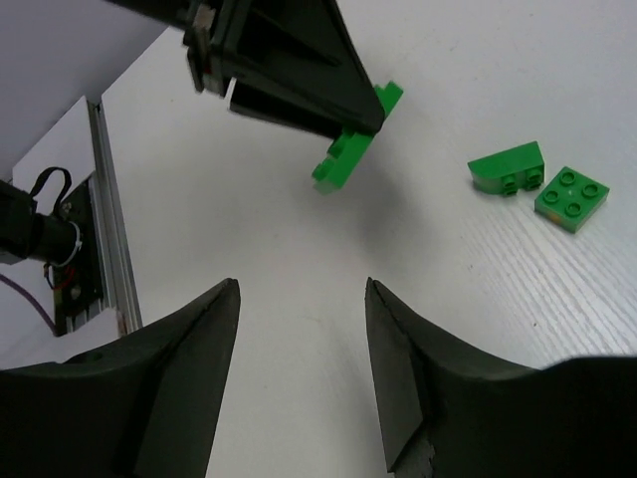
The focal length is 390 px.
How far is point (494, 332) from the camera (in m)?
0.28
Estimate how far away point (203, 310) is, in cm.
10.8
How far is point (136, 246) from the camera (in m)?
0.50
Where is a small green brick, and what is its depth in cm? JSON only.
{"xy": [573, 196], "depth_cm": 25.8}
